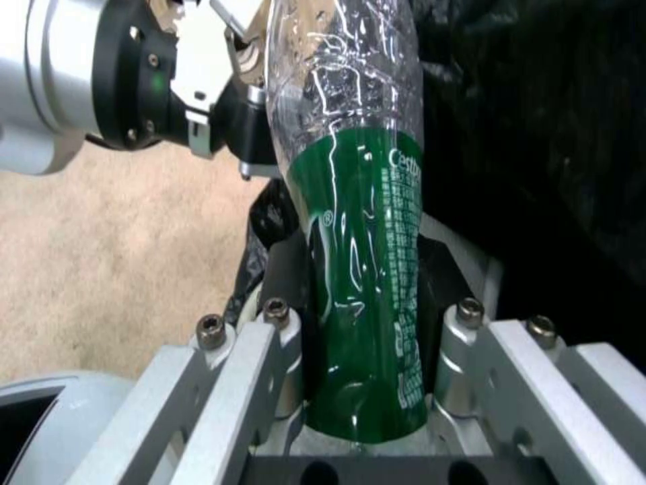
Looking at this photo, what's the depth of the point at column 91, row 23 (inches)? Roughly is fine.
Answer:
about 7 inches
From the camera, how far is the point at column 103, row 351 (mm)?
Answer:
about 689 millimeters
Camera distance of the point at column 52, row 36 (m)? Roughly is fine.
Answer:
about 0.17 meters
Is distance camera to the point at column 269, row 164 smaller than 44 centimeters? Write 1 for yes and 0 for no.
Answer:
1
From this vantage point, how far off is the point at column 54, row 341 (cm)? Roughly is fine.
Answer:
about 73 centimeters
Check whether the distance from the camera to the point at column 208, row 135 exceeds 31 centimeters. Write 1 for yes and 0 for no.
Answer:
0
